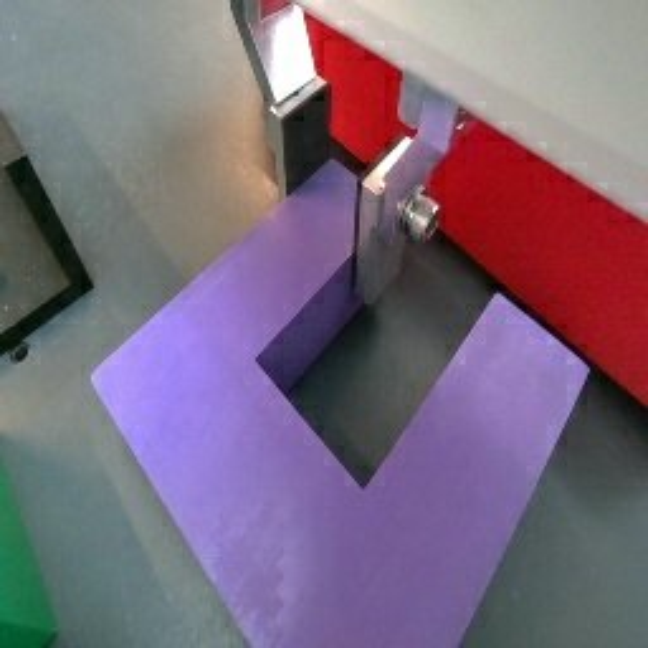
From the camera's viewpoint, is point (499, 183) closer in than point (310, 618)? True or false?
False.
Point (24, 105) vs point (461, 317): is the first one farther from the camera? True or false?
True.
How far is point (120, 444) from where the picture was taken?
Looking through the camera, point (120, 444) is about 13.2 cm away.
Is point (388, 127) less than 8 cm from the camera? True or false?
False.
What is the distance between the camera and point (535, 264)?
Point (535, 264) is at a depth of 14.3 cm.
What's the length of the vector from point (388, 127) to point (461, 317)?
The direct distance between point (388, 127) and point (461, 317) works out to 6.7 cm.
